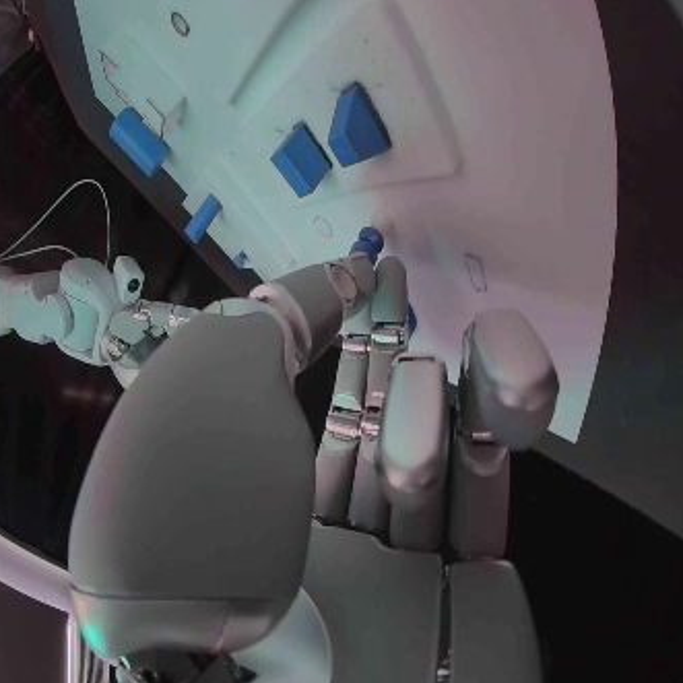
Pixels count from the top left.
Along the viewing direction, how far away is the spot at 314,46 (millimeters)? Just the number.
94
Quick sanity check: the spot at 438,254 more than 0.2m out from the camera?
Nope
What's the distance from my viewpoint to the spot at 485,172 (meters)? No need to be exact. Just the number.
0.10
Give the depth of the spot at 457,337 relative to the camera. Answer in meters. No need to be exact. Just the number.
0.20
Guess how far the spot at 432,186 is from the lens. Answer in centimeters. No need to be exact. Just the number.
12
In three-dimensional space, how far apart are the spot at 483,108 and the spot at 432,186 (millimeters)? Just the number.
43
